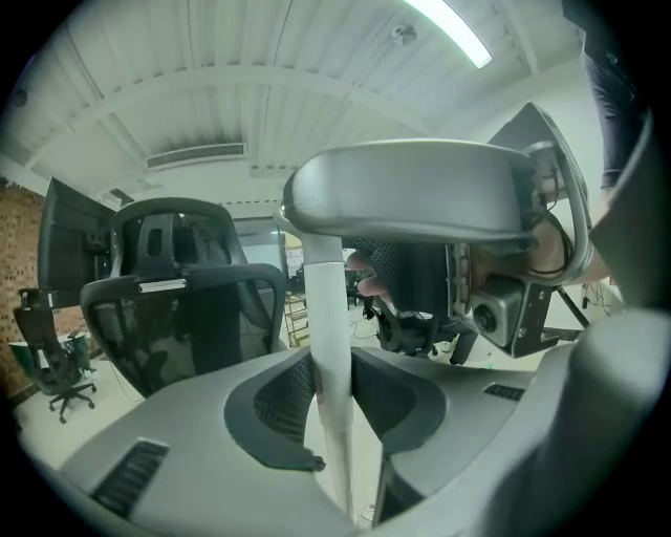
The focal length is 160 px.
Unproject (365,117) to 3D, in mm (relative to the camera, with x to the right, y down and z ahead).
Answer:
(477, -1973, 1682)

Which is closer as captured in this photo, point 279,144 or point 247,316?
point 247,316

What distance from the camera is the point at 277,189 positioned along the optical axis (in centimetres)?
339.3

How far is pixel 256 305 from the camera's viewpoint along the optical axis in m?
0.36

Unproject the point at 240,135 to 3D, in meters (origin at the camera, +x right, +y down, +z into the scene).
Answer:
(-1.230, -1.737, 1.642)

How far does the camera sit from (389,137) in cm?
209.0

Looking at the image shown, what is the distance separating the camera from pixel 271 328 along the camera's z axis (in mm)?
388

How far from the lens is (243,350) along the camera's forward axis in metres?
0.36

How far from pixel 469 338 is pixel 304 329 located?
201.0 cm

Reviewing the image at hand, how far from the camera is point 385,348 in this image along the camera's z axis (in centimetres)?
110.7

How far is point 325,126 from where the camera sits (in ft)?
5.92

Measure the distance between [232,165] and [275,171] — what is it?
37.54 inches

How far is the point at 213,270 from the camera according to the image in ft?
0.89

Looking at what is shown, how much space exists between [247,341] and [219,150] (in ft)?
7.58

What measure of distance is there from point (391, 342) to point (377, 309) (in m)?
0.27

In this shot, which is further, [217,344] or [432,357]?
[432,357]

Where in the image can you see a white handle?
(327, 305)

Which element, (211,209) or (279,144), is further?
(279,144)
